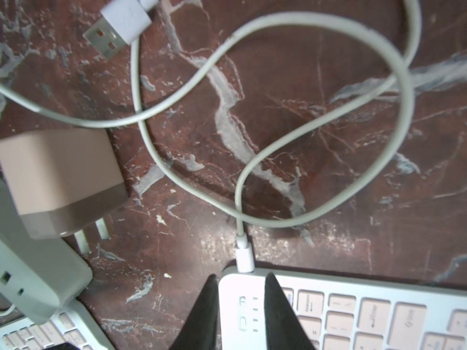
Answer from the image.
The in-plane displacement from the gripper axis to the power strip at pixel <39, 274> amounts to 13.0 cm to the left and 2.3 cm down.
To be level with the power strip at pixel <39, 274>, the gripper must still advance 2.2 cm.
